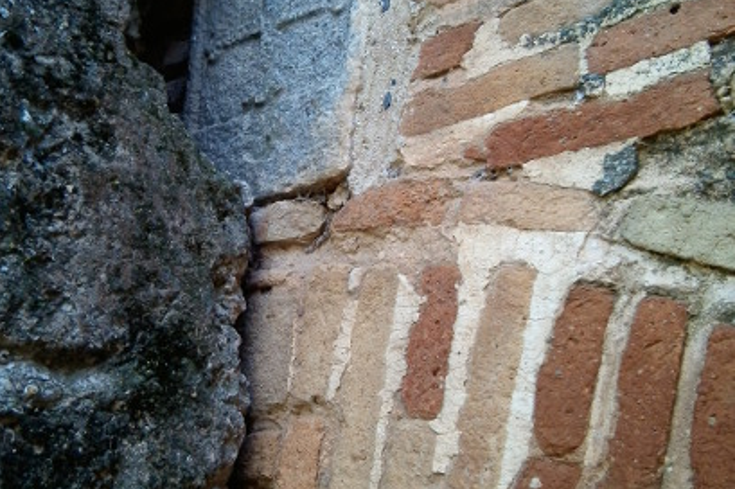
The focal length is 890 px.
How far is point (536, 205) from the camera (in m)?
1.158
